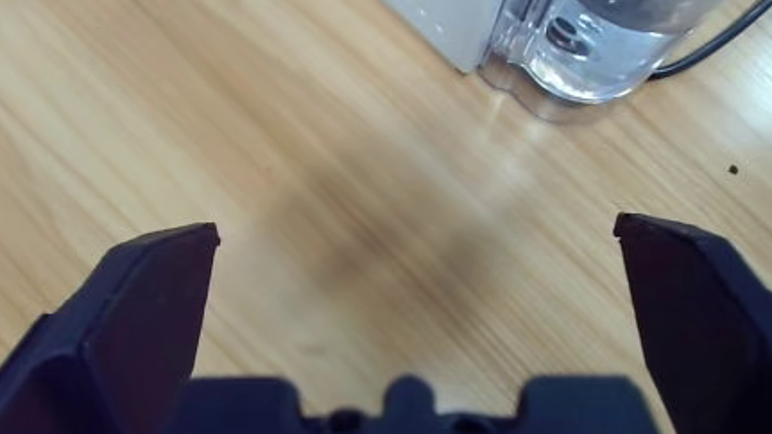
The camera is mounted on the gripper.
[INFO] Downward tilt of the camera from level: 76°
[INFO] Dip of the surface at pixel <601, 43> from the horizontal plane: 88°
